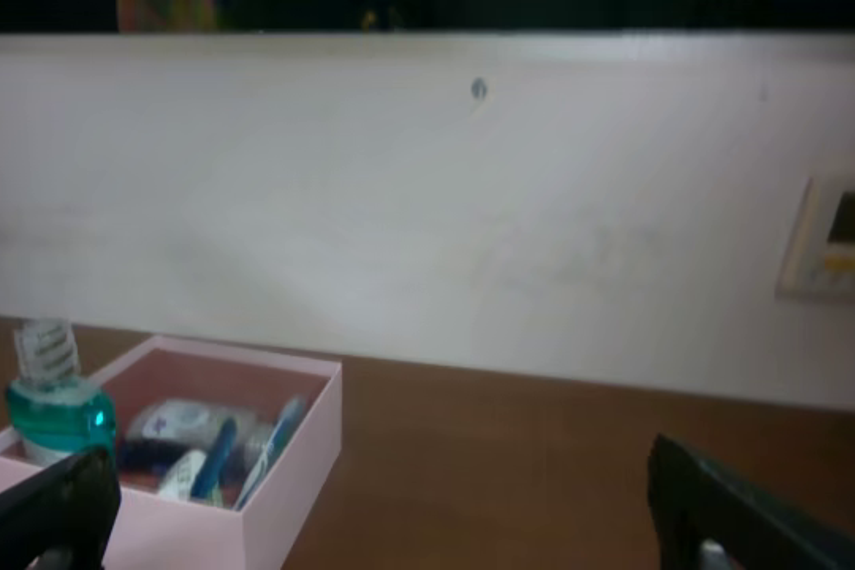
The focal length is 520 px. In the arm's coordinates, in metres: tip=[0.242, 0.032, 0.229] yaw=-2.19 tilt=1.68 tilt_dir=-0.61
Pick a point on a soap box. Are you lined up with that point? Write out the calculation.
Soap box: at (173, 535)
Where the gripper would land if it went straight down: below the image
Offset right in the image ≈ -0.110 m
Offset up in the image ≈ 0.159 m
Image right, in the arm's axes = (cos(yaw), sin(yaw)) = (cos(-2.19), sin(-2.19)) = (-0.580, -0.814)
Image up, in the arm's axes = (-sin(yaw), cos(yaw)) = (0.814, -0.580)
Move = offset right · image right + offset up · image up = -0.110 · (-0.580, -0.814) + 0.159 · (0.814, -0.580) = (0.193, -0.003) m
New position = tip + move = (0.242, 0.032) + (0.193, -0.003) = (0.435, 0.029) m
Distance to move = √(0.193² + (-0.003)²) = 0.193 m
Lined up (within 0.02 m)? 0.193 ≥ 0.02, so no
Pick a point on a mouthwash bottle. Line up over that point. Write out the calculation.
Mouthwash bottle: at (57, 404)
Where the gripper would land if it went straight down: below the image
Offset right in the image ≈ -0.186 m
Offset up in the image ≈ 0.193 m
Image right, in the arm's axes = (cos(yaw), sin(yaw)) = (cos(-2.19), sin(-2.19)) = (-0.580, -0.814)
Image up, in the arm's axes = (-sin(yaw), cos(yaw)) = (0.814, -0.580)
Move = offset right · image right + offset up · image up = -0.186 · (-0.580, -0.814) + 0.193 · (0.814, -0.580) = (0.265, 0.039) m
New position = tip + move = (0.242, 0.032) + (0.265, 0.039) = (0.507, 0.071) m
Distance to move = √(0.265² + 0.039²) = 0.268 m
Lined up before moving (within 0.02 m)? 0.268 ≥ 0.02, so no
